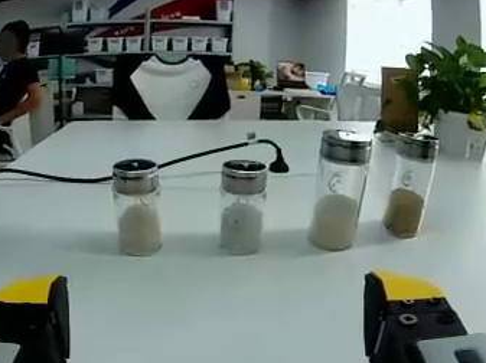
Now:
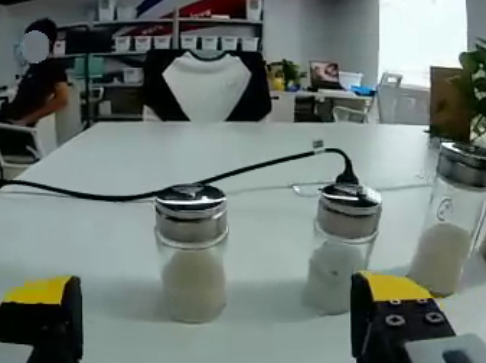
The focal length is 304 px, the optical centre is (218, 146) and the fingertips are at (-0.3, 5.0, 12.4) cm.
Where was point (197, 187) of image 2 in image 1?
[147, 162]
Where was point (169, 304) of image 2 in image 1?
[123, 244]
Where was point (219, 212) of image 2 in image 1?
[153, 173]
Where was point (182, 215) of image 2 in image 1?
[129, 175]
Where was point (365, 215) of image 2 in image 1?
[252, 177]
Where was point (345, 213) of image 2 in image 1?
[238, 177]
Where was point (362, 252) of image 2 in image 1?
[258, 207]
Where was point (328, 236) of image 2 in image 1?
[232, 197]
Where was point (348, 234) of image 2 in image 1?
[242, 192]
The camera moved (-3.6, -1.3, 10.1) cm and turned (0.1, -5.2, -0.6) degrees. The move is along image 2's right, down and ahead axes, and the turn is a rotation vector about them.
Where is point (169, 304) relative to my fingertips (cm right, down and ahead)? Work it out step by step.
Match in image 1: (123, 244)
Lens distortion: too large to triangulate
Depth ≈ 18.9 cm
Right of the camera ≈ -3.4 cm
Down from the camera ≈ 11.0 cm
From the fingertips = (right, down, depth) - fingertips = (-3.4, 11.0, 18.9) - (-0.3, 5.0, 12.4) = (-3.1, 6.0, 6.5) cm
Between the fingers? no
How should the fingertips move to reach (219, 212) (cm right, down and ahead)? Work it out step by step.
Match in image 1: (153, 173)
Lens distortion: small
With the camera's turn undone = (153, 173) rotated by (-0.1, 5.2, 0.6) degrees = (181, 173)
Disparity in y = 173 - 212 = -39 px
Pixels from centre = 173 - 146 = 27 px
Depth = (focal length · move down - pixels from centre · move ahead) / disparity = (304 · (-1.3) - 27 · 10.1) / (-39) = (-395.2 - 272.7) / (-39) = -667.9 / (-39) = 17.1 cm
Right of the camera = (x - centre x) · depth / focal length = (219 - 218) · 17.1 / 304 = 0.1 cm
Down from the camera = (y - centre y) · depth / focal length = (212 - 146) · 17.1 / 304 = 3.7 cm
From the fingertips = (right, down, depth) - fingertips = (0.1, 3.7, 17.1) - (-0.3, 5.0, 12.4) = (0.4, -1.3, 4.7) cm
Between the fingers? no
